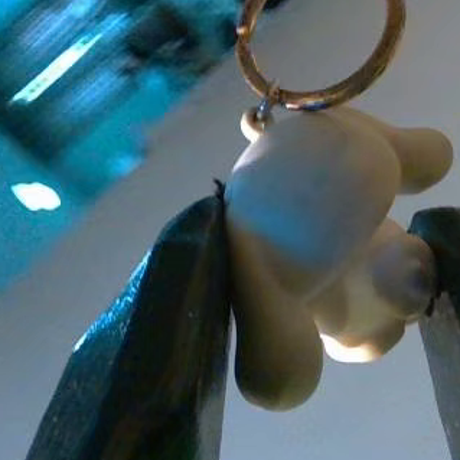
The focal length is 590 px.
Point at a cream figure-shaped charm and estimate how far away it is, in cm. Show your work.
Pixel: (326, 270)
Endpoints: (306, 399), (348, 109)
Size in the image = √((348 - 306)² + (399 - 109)²) = 293 px
Physical size ≈ 4.5 cm
Depth = focal length · physical size / size in the image = 590 · 4.5 / 293 = 9.1 cm
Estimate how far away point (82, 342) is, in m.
0.070
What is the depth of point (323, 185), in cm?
9.0
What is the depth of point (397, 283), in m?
0.086
